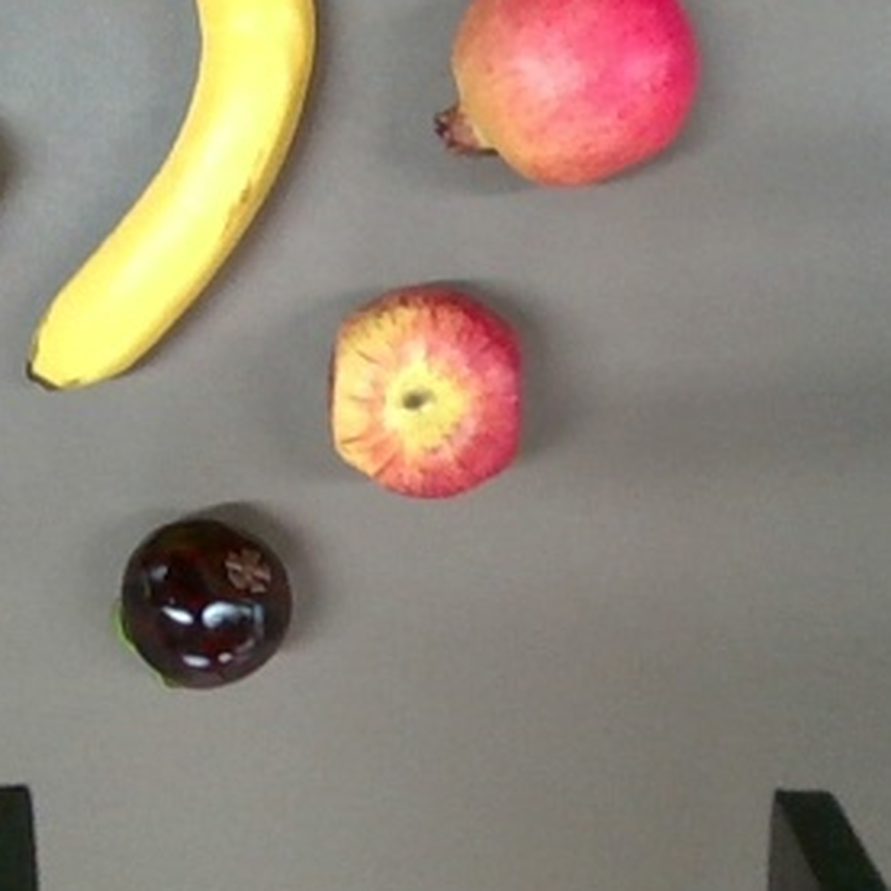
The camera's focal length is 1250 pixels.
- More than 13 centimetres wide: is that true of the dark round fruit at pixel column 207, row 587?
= no
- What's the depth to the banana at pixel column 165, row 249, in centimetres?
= 41.8
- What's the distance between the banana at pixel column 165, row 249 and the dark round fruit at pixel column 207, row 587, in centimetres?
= 11.6
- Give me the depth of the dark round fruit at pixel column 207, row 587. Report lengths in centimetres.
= 42.9
